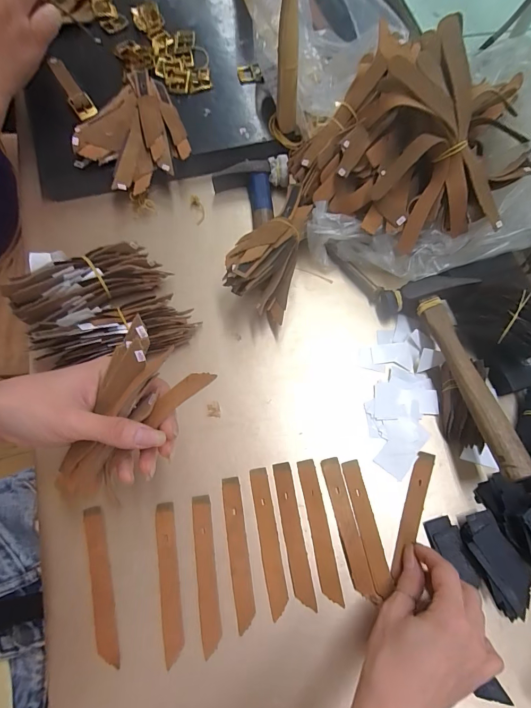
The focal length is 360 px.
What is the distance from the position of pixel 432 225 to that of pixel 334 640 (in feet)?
1.332

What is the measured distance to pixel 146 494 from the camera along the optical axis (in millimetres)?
319

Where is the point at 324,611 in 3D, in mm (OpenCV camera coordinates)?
(51, 223, 277)

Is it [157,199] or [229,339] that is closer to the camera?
[229,339]

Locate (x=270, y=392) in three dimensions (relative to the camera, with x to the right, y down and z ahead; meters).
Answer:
(0.006, 0.043, 0.358)

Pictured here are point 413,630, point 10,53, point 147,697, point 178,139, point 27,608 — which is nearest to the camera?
point 413,630

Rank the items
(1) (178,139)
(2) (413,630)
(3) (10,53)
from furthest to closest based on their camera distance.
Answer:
(1) (178,139)
(3) (10,53)
(2) (413,630)

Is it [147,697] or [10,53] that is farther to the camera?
[10,53]

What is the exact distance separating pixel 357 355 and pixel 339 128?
0.234 meters

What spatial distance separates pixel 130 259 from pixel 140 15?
34.7cm

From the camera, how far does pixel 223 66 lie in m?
0.510

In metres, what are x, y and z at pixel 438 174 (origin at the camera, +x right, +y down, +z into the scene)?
(0.169, -0.167, 0.365)

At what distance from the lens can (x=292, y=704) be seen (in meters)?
0.254

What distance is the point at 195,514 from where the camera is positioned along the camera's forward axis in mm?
310

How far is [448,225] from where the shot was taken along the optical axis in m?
0.383

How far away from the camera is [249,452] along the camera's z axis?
1.099ft

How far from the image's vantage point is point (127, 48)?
0.510 meters

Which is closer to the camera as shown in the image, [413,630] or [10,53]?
[413,630]

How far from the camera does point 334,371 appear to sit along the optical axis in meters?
0.368

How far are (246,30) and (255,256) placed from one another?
0.374 m

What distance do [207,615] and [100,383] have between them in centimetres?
20.9

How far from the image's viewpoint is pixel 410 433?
0.336 meters

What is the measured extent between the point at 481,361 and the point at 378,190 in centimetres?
19.6
